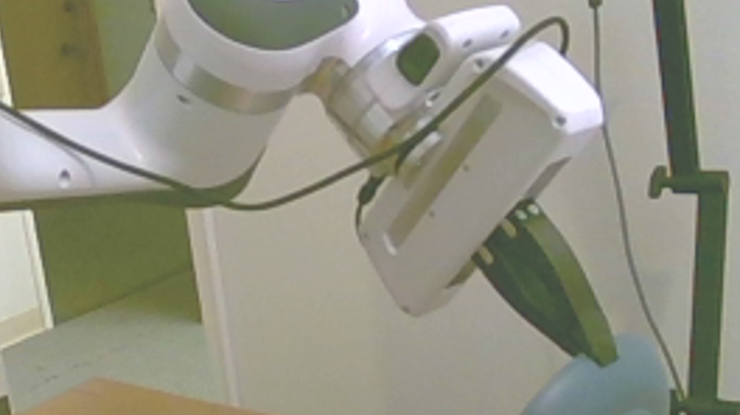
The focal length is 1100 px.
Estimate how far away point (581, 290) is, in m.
0.621
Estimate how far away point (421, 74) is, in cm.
62.3
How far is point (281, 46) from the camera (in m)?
0.616
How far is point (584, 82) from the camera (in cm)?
58.8
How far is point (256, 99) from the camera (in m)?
0.641
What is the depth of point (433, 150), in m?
0.655
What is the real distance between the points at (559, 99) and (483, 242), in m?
0.111
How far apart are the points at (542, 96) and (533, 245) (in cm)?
9.0
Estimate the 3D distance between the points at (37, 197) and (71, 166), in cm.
2.7
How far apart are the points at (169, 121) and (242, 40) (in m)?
0.080
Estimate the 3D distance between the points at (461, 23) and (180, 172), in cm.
19.4
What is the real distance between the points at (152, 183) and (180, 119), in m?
0.053
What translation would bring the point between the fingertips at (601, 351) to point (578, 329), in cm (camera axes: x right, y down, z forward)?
-1.4, -1.3, -0.6
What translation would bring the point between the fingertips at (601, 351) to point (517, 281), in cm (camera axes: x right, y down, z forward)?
-4.2, -3.9, 2.1
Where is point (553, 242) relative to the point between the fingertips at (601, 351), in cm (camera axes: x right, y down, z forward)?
-2.4, -6.2, 0.9
